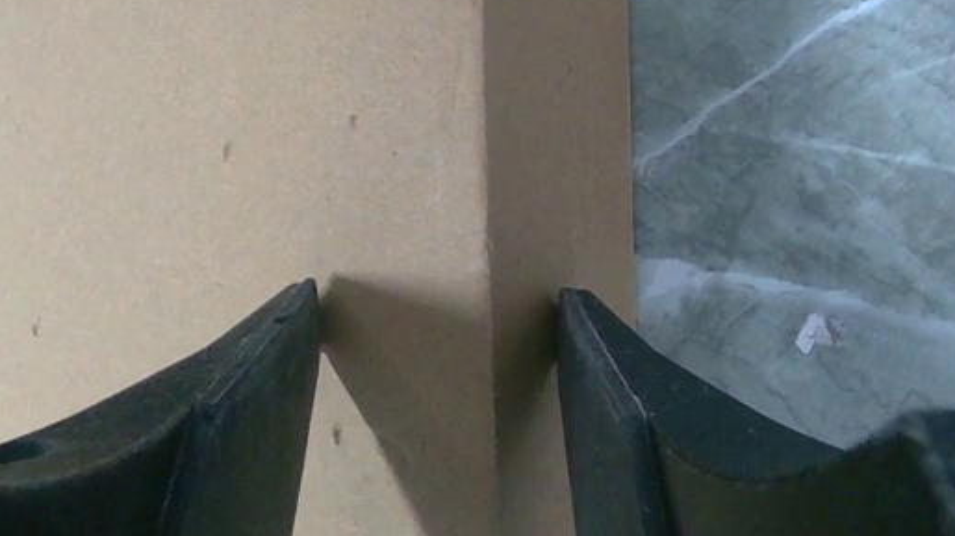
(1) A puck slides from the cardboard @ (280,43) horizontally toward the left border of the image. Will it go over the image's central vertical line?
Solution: no
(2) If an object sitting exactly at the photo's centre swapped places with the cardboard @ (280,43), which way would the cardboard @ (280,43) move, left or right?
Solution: right
